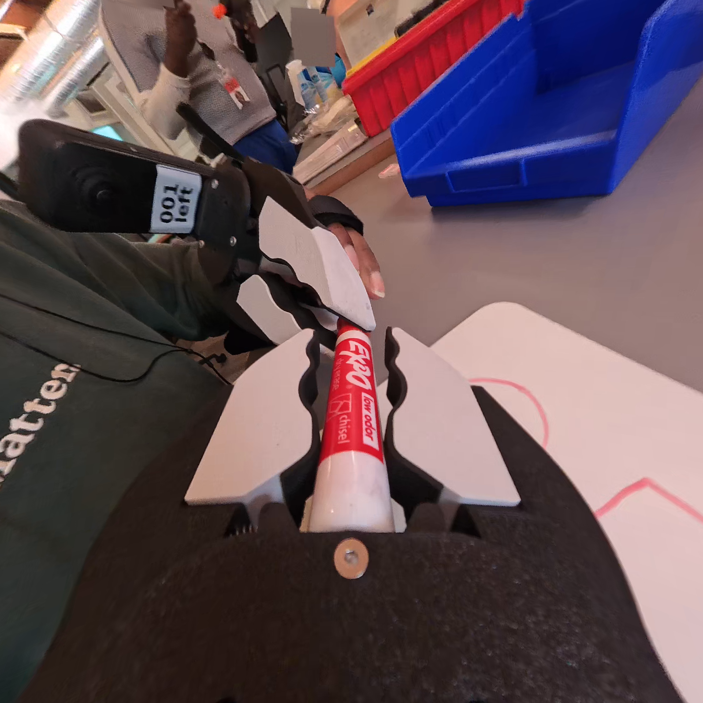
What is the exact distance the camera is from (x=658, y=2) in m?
0.312

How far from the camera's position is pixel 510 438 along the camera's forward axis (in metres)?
0.076

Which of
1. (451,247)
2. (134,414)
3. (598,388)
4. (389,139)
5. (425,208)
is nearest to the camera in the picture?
(598,388)

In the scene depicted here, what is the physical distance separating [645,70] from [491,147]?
0.234 m

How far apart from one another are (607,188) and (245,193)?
0.274m

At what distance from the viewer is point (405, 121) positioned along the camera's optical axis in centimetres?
33.0

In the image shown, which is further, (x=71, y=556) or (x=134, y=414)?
(x=134, y=414)

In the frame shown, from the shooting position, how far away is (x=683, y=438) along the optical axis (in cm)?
12.9

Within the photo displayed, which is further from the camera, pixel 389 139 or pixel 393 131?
pixel 389 139

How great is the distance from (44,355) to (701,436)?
1.260 feet

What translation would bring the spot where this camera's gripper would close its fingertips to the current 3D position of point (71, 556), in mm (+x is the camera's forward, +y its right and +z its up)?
(30, -165, -129)

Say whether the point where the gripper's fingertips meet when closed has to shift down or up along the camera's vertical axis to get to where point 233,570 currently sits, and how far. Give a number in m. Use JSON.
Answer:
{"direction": "down", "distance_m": 0.044}

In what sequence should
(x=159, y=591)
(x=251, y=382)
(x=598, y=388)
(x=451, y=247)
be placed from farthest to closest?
(x=451, y=247) → (x=598, y=388) → (x=251, y=382) → (x=159, y=591)

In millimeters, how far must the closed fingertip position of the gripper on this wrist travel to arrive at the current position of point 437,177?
262

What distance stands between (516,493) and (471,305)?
19.8 centimetres

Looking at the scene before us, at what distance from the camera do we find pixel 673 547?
0.365 ft

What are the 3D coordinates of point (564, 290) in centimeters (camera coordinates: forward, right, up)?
(20.5, 14.8, 4.3)

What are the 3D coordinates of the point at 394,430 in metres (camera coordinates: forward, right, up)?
(0.078, 0.011, -0.021)

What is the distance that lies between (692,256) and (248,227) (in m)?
0.265

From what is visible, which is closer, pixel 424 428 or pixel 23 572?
pixel 424 428

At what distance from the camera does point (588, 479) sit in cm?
13.5

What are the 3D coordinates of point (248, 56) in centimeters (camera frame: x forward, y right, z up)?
(117.4, -41.0, 117.5)

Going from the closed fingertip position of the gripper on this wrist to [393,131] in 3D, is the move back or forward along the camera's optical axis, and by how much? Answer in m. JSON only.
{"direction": "forward", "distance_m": 0.179}

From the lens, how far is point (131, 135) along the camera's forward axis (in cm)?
446.4

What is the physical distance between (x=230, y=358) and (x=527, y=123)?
0.562 m

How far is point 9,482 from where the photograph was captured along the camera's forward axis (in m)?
0.172

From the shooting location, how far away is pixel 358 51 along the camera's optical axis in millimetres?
1041
